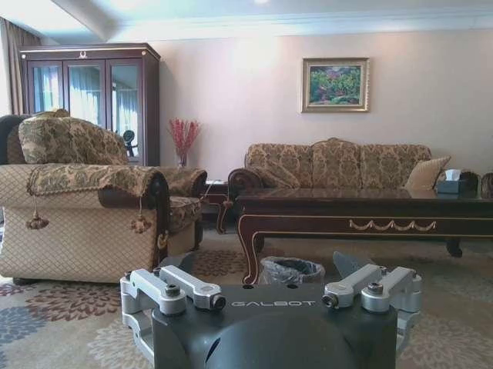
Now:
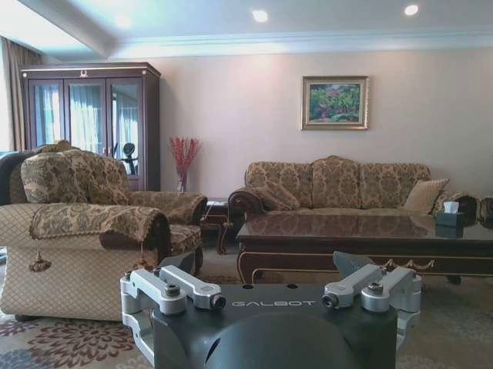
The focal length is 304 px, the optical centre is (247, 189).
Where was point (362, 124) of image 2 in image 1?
[362, 107]
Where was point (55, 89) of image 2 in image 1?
[54, 71]
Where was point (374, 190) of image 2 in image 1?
[375, 171]
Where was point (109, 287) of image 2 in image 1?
[108, 249]
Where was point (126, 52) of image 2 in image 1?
[126, 35]
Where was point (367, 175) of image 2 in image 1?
[367, 156]
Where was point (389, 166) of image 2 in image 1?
[389, 147]
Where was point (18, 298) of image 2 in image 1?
[16, 260]
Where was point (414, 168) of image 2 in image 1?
[414, 149]
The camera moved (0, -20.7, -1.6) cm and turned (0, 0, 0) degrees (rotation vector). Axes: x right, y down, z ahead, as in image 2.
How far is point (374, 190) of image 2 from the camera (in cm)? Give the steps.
Same point in image 1: (375, 171)
Lens distortion: small
Corrected for the turn = (375, 171) rotated by (0, 0, 0) degrees = (375, 171)
Shift in y = 171 - 190 = -19 px
Pixels from centre = 171 - 189 = -18 px
Depth = (focal length · move down - pixels from centre · move ahead) / shift = (304 · (-20.7) - (-18) · (-1.6)) / (-19) = (-6292.8 - 28.8) / (-19) = -6321.6 / (-19) = 332.7 cm
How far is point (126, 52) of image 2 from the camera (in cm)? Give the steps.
Same point in image 1: (126, 35)
Lens distortion: small
Corrected for the turn = (126, 35) rotated by (0, 0, 0) degrees = (126, 35)
Shift in y = 35 - 52 = -17 px
Pixels from centre = 35 - 189 = -154 px
Depth = (focal length · move down - pixels from centre · move ahead) / shift = (304 · (-20.7) - (-154) · (-1.6)) / (-17) = (-6292.8 - 246.4) / (-17) = -6539.2 / (-17) = 384.7 cm
